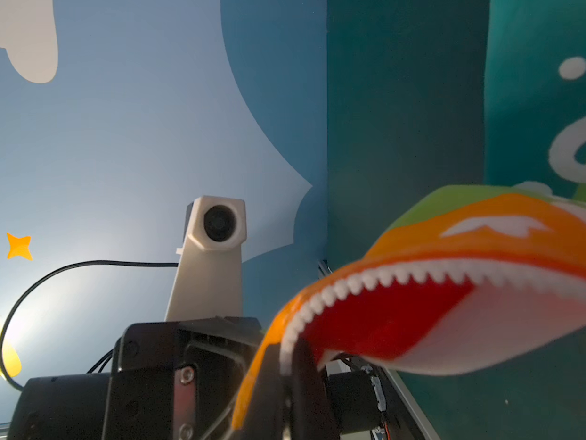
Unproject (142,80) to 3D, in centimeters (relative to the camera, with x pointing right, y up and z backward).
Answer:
(-29.8, 25.9, -58.9)

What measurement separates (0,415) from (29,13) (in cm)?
78.1

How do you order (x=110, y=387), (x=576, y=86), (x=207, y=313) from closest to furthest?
1. (x=576, y=86)
2. (x=110, y=387)
3. (x=207, y=313)

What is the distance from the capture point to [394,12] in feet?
1.110

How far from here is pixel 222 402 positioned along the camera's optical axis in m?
0.143

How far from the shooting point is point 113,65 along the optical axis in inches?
22.51

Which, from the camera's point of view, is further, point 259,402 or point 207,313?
point 207,313

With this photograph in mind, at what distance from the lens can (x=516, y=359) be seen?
0.781ft

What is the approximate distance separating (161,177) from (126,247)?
159 millimetres

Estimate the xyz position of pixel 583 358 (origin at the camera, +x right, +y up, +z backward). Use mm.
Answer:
(159, -70, -193)

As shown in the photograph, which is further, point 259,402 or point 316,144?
point 316,144

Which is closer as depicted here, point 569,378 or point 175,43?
point 569,378

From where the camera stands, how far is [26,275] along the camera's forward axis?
2.117 feet

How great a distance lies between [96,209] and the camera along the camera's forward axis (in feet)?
2.092

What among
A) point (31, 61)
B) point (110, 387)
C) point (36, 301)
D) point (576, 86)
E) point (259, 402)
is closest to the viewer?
point (259, 402)

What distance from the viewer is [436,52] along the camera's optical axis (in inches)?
10.89

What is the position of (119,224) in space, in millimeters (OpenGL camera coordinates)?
(-364, -5, -654)

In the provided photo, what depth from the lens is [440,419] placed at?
1.121ft

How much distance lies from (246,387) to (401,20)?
360 millimetres

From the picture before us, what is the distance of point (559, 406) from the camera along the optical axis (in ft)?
0.698

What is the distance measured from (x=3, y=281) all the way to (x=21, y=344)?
135mm

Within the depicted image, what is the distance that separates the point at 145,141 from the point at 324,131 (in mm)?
376

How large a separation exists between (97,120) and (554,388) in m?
0.720
